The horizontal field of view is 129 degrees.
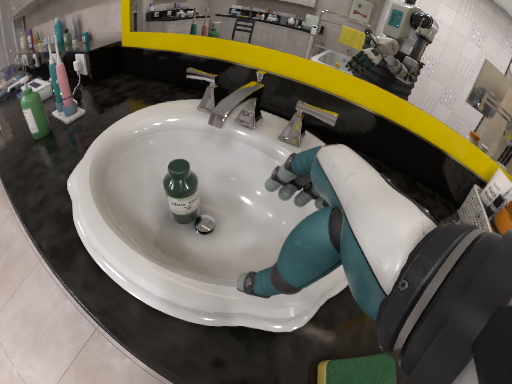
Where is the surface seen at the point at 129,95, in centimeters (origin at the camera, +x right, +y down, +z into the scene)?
(-38.5, -29.4, 57.4)

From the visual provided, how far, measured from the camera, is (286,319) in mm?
233

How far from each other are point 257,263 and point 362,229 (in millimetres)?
351

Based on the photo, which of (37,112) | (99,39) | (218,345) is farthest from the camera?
(99,39)

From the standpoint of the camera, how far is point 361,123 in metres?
0.484

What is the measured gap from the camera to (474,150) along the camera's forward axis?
362 millimetres

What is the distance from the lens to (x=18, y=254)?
844 mm

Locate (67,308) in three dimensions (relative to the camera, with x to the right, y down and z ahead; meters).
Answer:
(-0.979, 0.605, 0.777)

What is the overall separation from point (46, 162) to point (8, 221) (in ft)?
5.050

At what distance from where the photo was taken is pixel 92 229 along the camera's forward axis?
254mm

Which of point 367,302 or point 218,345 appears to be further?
point 218,345

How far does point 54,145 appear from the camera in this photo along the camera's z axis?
385 mm

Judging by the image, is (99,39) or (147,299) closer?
(147,299)

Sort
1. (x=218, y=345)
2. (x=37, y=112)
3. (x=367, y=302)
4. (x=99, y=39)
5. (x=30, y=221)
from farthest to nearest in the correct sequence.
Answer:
(x=99, y=39), (x=37, y=112), (x=30, y=221), (x=218, y=345), (x=367, y=302)

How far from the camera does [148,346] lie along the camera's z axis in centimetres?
19.5

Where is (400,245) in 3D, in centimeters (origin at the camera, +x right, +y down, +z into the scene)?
(4.8, 1.8, 6.3)

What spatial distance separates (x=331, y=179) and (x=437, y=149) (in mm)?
514

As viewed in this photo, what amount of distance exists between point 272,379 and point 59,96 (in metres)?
0.787

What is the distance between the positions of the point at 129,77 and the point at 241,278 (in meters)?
0.847

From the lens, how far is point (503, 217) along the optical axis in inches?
10.79

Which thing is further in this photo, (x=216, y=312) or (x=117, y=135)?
(x=117, y=135)

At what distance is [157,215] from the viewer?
0.460 meters

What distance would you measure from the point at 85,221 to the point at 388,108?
2.022 feet
